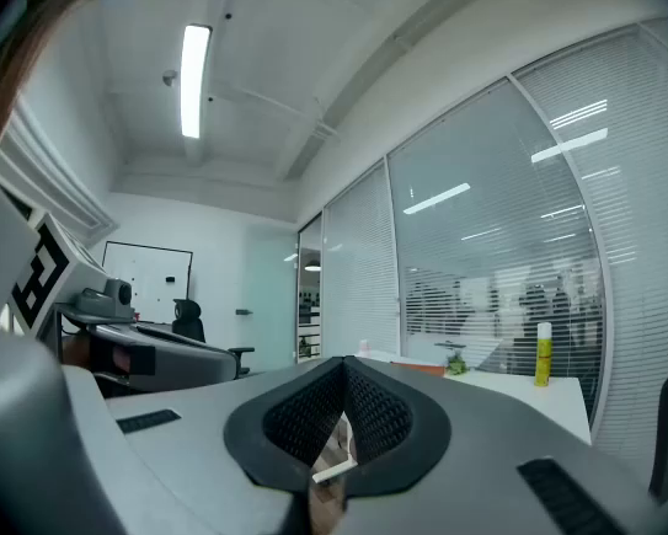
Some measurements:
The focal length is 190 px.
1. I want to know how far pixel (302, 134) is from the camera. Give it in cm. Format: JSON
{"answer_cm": 220.3}
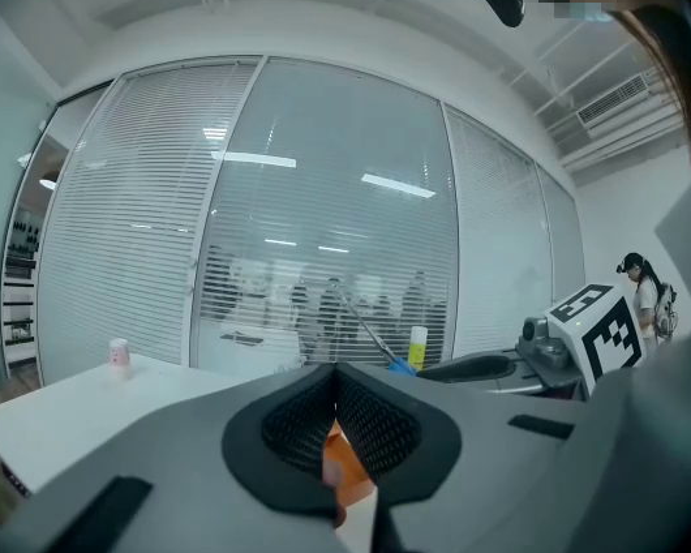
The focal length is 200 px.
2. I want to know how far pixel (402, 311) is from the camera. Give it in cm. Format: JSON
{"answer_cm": 78.3}
